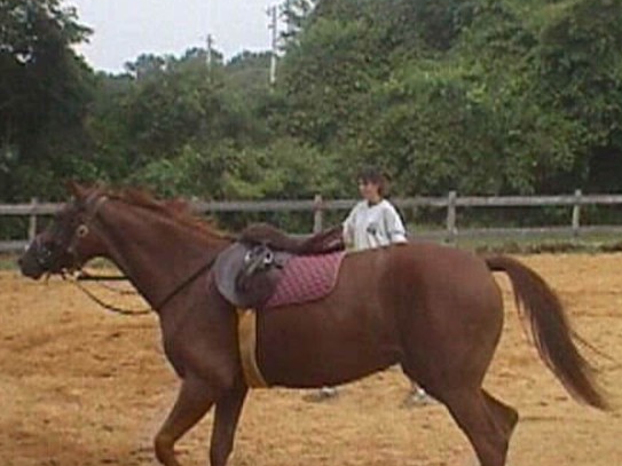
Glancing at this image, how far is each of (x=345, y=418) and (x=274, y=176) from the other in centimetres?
1692

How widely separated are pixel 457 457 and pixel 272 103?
2321 centimetres

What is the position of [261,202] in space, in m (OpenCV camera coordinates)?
(-0.88, -0.55, 22.01)

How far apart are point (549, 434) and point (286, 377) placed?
8.40 feet

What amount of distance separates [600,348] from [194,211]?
5.67 m

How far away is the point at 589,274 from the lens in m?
17.3

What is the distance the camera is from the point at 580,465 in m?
7.47

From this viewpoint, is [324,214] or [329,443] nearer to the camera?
[329,443]

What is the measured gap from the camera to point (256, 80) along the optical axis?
110ft

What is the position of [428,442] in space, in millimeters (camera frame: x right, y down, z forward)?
(786, 1397, 8166)

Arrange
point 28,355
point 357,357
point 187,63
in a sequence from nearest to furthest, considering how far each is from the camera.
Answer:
point 357,357 → point 28,355 → point 187,63

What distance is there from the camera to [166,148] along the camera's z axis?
1058 inches

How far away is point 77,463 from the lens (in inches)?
300

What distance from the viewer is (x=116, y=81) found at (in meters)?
28.4

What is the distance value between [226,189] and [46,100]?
4.08 metres

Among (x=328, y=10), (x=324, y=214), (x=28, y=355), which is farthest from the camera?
(x=328, y=10)

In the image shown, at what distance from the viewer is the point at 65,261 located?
6.95m

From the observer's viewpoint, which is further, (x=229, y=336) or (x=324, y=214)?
(x=324, y=214)

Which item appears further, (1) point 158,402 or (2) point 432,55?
(2) point 432,55

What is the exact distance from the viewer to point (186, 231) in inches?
273

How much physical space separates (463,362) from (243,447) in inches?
93.8

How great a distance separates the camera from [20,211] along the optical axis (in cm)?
1949

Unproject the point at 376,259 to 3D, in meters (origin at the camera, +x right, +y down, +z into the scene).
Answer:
(0.34, 0.14, 6.48)
